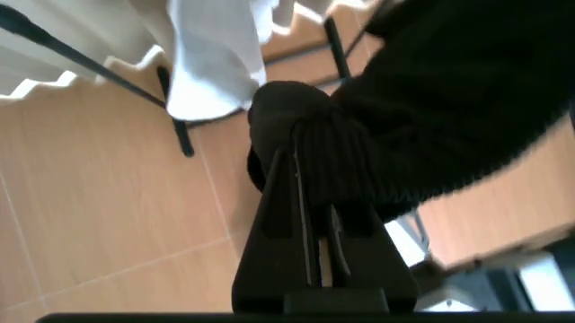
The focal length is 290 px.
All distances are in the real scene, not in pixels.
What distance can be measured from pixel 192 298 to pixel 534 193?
1558mm

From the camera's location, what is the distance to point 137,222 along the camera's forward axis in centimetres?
122.7

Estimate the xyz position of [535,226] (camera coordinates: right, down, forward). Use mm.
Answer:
(1094, 303, 1293)

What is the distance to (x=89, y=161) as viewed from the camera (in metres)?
1.23

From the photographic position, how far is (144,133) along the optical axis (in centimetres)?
124.0

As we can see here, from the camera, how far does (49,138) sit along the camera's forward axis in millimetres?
1222

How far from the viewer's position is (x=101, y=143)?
4.041ft

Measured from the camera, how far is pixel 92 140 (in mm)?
1230

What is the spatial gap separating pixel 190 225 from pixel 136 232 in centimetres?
23.3

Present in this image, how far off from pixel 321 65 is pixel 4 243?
1.52 meters

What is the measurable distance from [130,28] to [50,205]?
843 millimetres

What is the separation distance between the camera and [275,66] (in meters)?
1.25

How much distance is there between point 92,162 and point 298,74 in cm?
95.9

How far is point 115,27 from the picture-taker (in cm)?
88.8

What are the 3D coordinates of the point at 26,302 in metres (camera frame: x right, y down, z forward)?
(-1.076, 0.593, 1.179)

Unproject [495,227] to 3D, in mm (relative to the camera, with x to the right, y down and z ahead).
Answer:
(910, 303, 1280)

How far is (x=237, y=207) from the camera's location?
1243mm

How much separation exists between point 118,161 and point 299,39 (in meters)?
0.94
